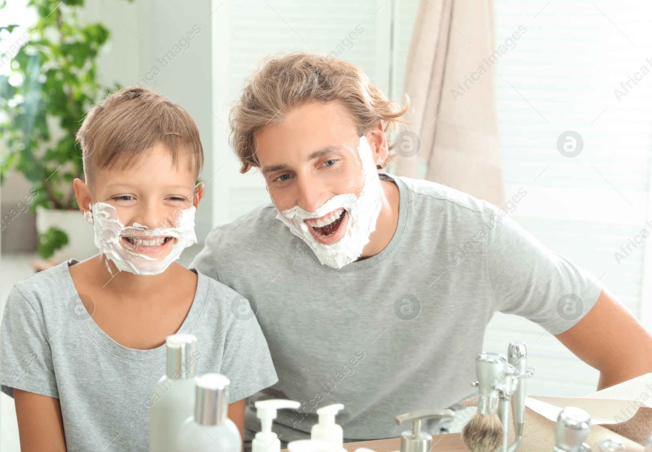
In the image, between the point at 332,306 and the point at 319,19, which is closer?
the point at 332,306

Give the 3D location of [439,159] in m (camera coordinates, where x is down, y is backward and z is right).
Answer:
(-0.17, -1.47, 0.30)

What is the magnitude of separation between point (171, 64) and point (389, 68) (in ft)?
2.64

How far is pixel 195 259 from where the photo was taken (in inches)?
37.6

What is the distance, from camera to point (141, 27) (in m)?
2.10

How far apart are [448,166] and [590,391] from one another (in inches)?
27.9

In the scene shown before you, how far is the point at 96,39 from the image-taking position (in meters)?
1.96

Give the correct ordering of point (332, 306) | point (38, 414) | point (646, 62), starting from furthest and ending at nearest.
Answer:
point (646, 62)
point (332, 306)
point (38, 414)

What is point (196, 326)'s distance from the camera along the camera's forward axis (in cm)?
80

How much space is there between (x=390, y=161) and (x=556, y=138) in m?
0.60

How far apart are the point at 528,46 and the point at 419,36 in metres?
0.28

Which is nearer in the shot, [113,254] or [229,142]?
[113,254]

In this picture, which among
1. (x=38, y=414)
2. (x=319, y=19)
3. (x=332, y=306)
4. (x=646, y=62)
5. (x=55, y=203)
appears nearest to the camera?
(x=38, y=414)

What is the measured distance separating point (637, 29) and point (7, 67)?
6.18 ft

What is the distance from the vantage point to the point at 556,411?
668 millimetres

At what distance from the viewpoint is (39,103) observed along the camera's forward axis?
7.11 feet

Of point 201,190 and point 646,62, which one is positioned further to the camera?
point 646,62

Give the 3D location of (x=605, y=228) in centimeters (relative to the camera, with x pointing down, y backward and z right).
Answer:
(1, -144, 71)

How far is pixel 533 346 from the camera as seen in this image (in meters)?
1.50

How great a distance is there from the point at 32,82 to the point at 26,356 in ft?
5.47

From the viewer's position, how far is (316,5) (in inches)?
64.2

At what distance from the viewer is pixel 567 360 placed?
4.91 ft

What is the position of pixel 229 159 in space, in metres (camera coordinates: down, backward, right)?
(-0.19, -1.63, -0.28)
